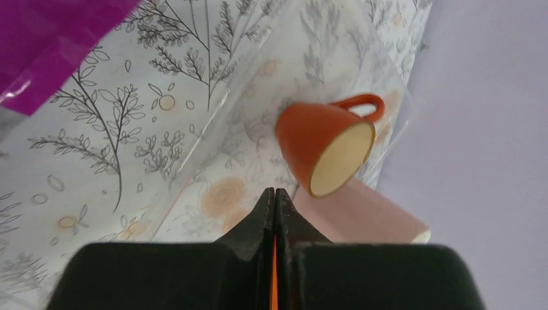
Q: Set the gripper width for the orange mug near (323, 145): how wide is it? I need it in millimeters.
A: The orange mug near (323, 145): about 67 mm.
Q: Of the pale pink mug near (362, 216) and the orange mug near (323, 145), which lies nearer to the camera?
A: The orange mug is nearer.
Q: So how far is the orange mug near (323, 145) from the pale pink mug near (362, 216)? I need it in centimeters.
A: My estimate is 9.1 cm.
